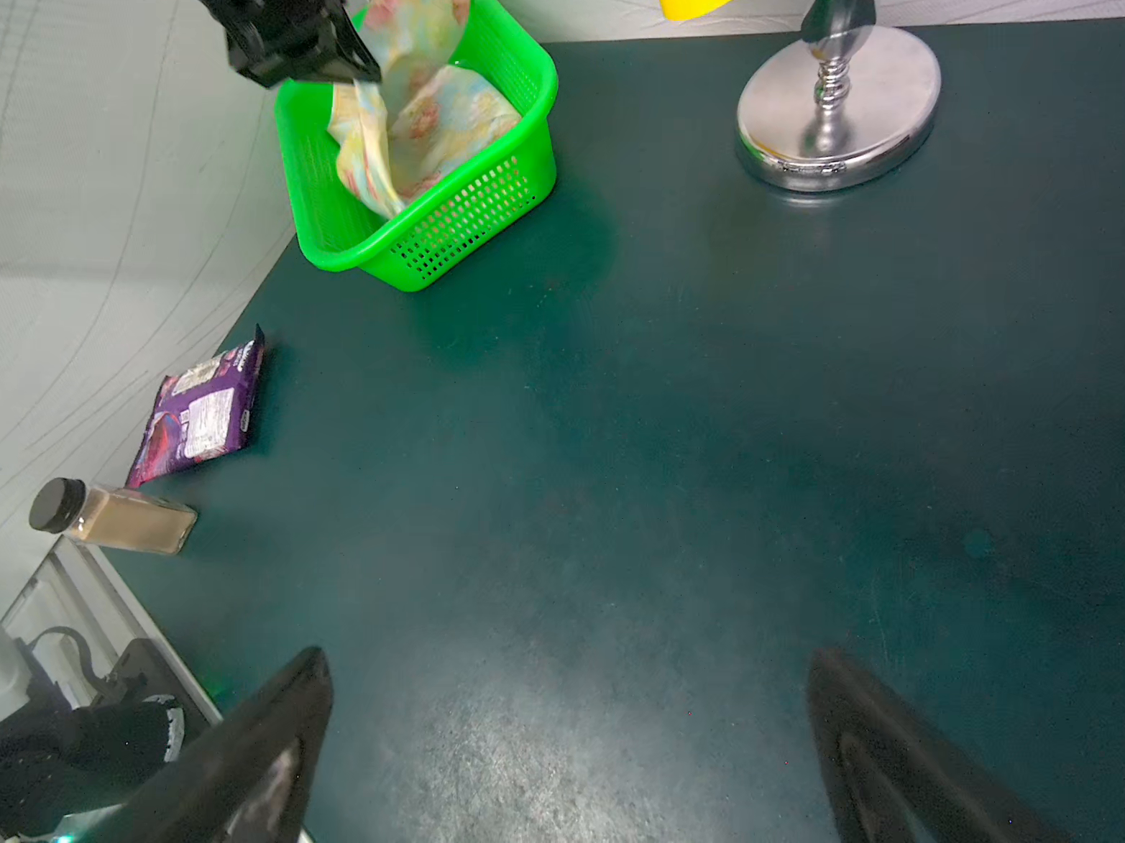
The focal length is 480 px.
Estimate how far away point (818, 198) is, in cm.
38.4
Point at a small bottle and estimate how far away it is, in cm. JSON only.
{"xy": [117, 513], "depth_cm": 43.3}
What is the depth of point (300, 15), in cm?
35.0
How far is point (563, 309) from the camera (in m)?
0.431
